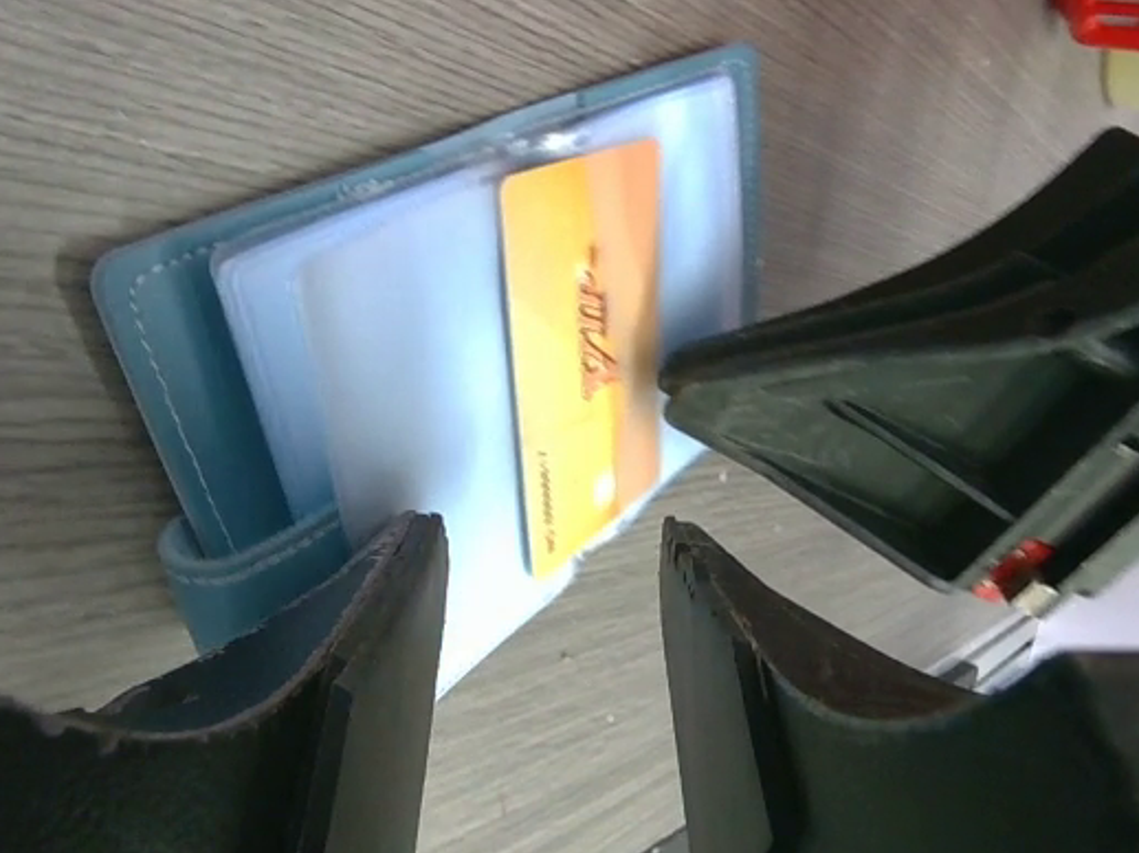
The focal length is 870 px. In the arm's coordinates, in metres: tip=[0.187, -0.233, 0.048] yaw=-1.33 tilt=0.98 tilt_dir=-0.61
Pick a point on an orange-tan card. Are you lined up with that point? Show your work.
Orange-tan card: pixel (579, 216)
Where the gripper would land if lowered straight down: (461, 508)
Gap right in the image ≈ 0.032 m
Gap up in the image ≈ 0.053 m
Image right, in the arm's axes = (cos(yaw), sin(yaw)) = (cos(-1.33), sin(-1.33)) = (0.238, -0.971)
Image up, in the arm's axes = (-sin(yaw), cos(yaw)) = (0.971, 0.238)
Move = gap right × image right + gap up × image up = 0.032 × (0.238, -0.971) + 0.053 × (0.971, 0.238) = (0.059, -0.018) m
Goal = tip + move = (0.187, -0.233) + (0.059, -0.018) = (0.246, -0.251) m
Length of the move = √(0.059² + (-0.018)²) = 0.062 m
Lined up (within 0.02 m)? 0.062 ≥ 0.02, so no
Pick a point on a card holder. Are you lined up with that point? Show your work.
Card holder: pixel (242, 557)
Where the gripper would land if lowered straight down: (461, 508)
Gap right in the image ≈ -0.043 m
Gap up in the image ≈ 0.004 m
Image right, in the arm's axes = (cos(yaw), sin(yaw)) = (cos(-1.33), sin(-1.33)) = (0.238, -0.971)
Image up, in the arm's axes = (-sin(yaw), cos(yaw)) = (0.971, 0.238)
Move = gap right × image right + gap up × image up = -0.043 × (0.238, -0.971) + 0.004 × (0.971, 0.238) = (-0.006, 0.043) m
Goal = tip + move = (0.187, -0.233) + (-0.006, 0.043) = (0.181, -0.190) m
Length of the move = √((-0.006)² + 0.043²) = 0.043 m
Lined up (within 0.02 m)? 0.043 ≥ 0.02, so no
